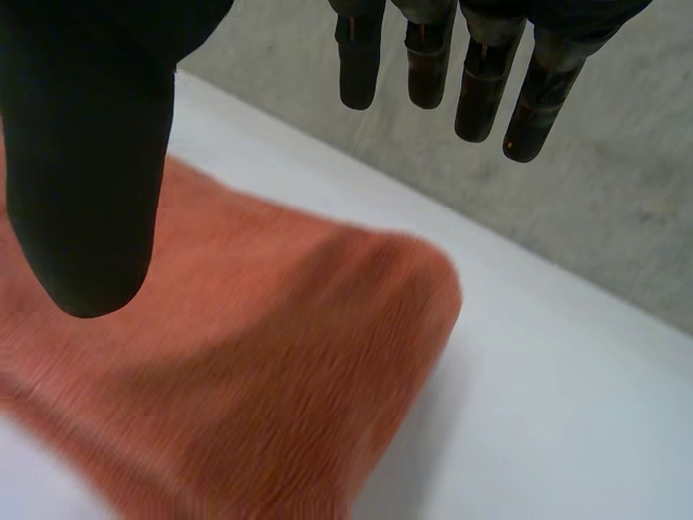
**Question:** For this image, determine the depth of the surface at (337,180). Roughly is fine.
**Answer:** 54 cm

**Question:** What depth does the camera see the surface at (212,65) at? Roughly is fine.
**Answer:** 79 cm

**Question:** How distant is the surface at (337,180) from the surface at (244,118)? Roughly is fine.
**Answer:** 21 cm

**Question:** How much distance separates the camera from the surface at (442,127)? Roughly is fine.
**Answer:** 62 cm

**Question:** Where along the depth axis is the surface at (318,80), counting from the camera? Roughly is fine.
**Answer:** 70 cm

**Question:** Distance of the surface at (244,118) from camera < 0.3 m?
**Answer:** no

